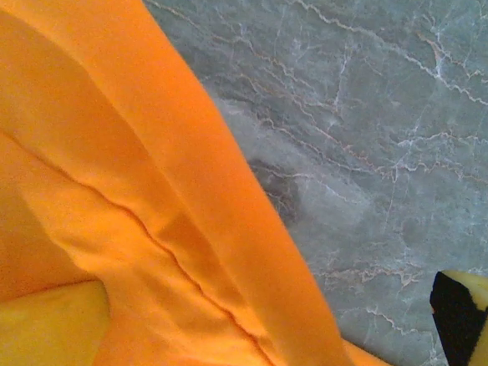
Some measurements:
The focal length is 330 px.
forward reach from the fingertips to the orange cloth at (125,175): 1.1 cm
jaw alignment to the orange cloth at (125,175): Left: 4.0 cm, then up: 3.0 cm
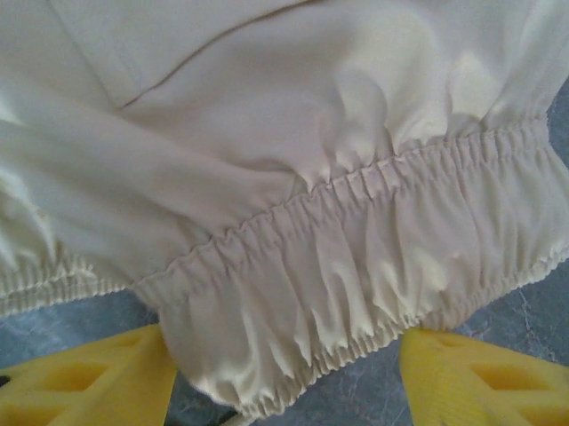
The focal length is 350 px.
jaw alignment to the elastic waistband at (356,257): Right: 1.7 cm, then up: 2.4 cm
